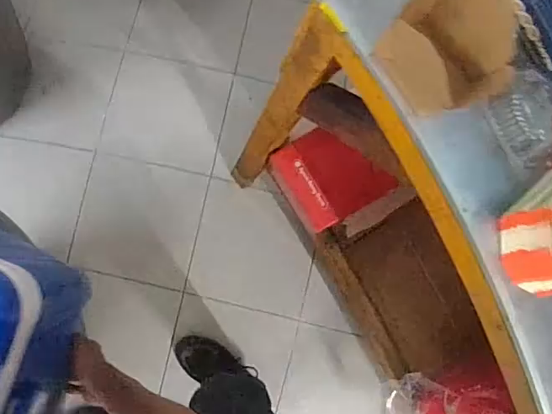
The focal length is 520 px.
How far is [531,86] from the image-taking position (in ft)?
1.83

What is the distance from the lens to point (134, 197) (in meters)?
1.26

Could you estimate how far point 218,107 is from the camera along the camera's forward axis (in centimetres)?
134.9

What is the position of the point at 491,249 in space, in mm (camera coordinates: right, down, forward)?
(242, 36, 543)

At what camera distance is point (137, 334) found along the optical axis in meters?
1.19

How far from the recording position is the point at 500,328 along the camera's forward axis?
1.856ft

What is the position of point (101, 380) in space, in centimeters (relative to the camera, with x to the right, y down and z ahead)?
(-20.4, 20.2, 56.1)

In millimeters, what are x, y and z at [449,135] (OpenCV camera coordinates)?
(195, -85, 556)

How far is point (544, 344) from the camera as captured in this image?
54.2 centimetres

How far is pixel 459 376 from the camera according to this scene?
1.10m

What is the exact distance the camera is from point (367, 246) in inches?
45.21

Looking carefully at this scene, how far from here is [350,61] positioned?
1.911 feet
